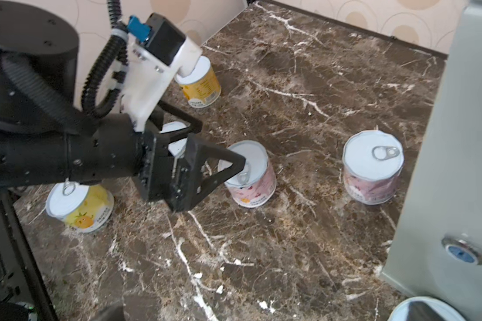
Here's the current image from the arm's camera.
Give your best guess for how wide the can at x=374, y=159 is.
Close to 69 mm.
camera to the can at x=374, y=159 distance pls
About 374 mm.
